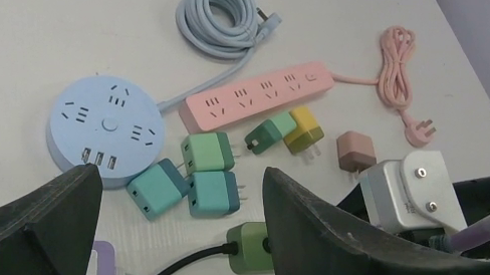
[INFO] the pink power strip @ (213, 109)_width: 4 cm
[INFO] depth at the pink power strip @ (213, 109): 43 cm
